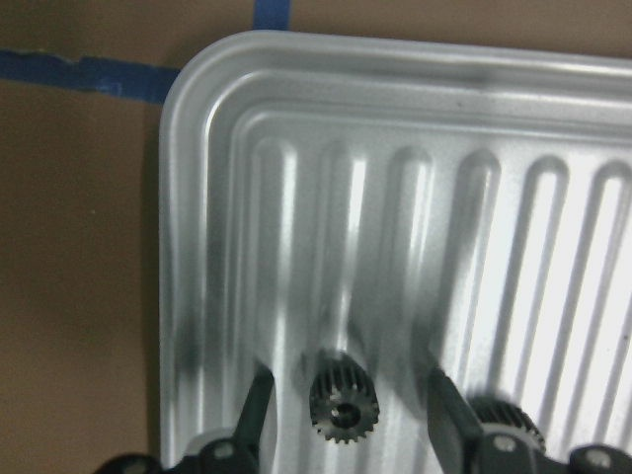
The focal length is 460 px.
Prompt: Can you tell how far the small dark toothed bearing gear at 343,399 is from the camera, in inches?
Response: about 5.5 in

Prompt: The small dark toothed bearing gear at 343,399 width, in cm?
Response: about 2.0 cm

